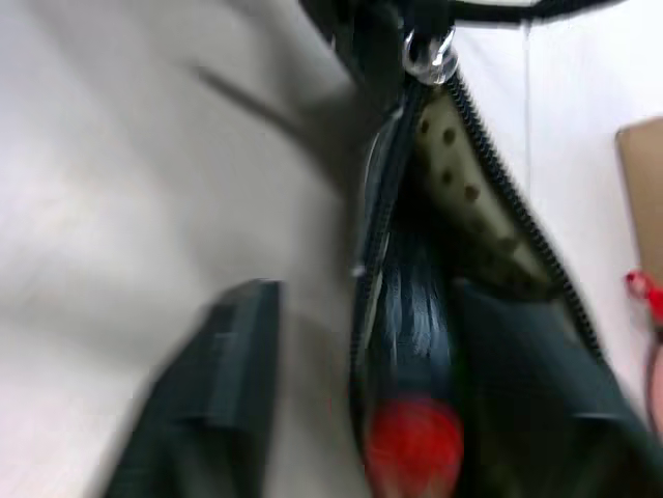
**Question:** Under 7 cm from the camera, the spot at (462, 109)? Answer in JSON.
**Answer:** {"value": false}

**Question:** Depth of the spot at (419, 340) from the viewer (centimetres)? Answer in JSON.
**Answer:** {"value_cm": 8.8}

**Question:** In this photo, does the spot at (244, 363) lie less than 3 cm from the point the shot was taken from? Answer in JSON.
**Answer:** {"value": false}

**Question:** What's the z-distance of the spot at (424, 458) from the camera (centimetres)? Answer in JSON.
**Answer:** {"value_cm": 7.6}

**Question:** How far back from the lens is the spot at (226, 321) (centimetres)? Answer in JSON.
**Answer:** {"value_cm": 7.2}

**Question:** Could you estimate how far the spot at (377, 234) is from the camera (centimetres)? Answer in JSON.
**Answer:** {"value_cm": 9.6}

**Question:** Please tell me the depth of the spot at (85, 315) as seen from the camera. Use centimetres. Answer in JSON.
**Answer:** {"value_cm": 11.1}

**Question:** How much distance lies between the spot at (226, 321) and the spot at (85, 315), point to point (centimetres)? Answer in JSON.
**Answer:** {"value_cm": 6.3}

